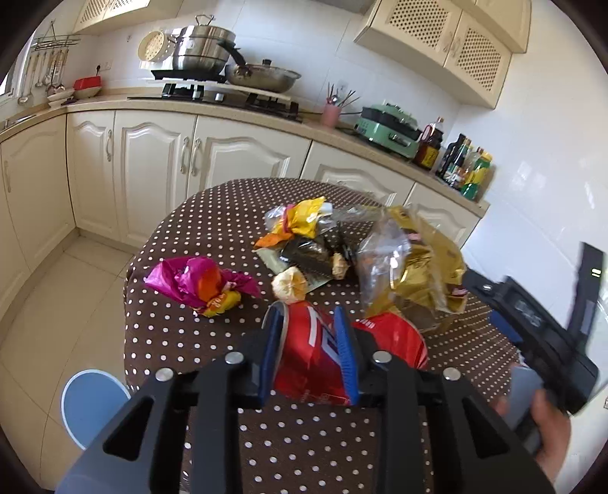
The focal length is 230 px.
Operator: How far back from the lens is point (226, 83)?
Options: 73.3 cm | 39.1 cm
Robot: 73.3 cm
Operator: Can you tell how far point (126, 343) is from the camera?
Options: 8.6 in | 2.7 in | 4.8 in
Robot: 4.8 in
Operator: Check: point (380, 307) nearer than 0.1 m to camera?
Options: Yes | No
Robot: No
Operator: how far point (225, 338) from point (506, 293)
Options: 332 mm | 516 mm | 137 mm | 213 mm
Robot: 213 mm
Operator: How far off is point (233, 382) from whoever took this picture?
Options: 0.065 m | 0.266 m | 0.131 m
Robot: 0.065 m
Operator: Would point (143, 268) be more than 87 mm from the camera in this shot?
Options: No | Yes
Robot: Yes
